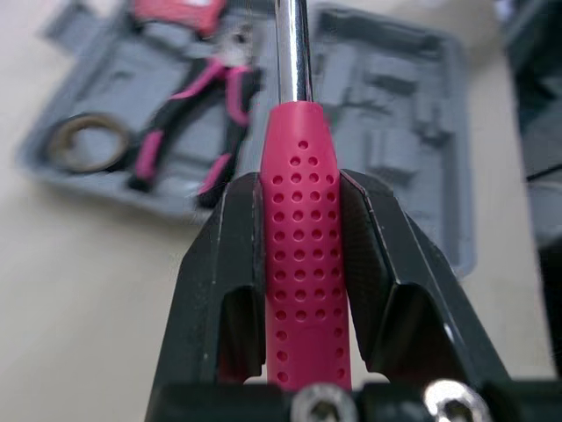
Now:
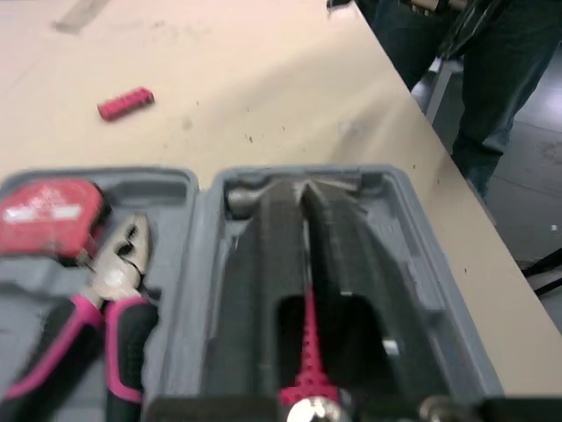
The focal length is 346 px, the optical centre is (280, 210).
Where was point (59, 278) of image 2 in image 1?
[192, 46]
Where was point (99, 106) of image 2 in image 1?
out of view
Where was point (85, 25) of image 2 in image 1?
out of view
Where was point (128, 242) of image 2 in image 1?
[244, 35]
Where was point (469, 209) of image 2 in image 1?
[500, 89]
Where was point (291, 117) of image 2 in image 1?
out of view
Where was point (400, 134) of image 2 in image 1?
[469, 20]
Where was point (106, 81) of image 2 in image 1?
out of view
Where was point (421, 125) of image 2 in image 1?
[491, 17]
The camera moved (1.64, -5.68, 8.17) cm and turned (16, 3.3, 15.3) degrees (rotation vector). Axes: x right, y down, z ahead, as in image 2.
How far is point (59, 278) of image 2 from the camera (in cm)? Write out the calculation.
In image 1: (192, 46)
Lens distortion: small
Corrected for the turn = (192, 46) rotated by (-16, -3.3, -15.3) degrees = (152, 179)
Shift in y = 179 − 278 = -99 px
Pixels from centre = 179 − 210 = -31 px
Depth = (focal length × move down − pixels from centre × move ahead) / shift = (346 × (-5.68) − (-31) × 8.17) / (-99) = (-1965.28 − (-253.27)) / (-99) = -1712.01 / (-99) = 17.3 cm
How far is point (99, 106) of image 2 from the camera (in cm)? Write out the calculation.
In image 1: out of view, so can't triangulate
Depth ≈ 29.7 cm
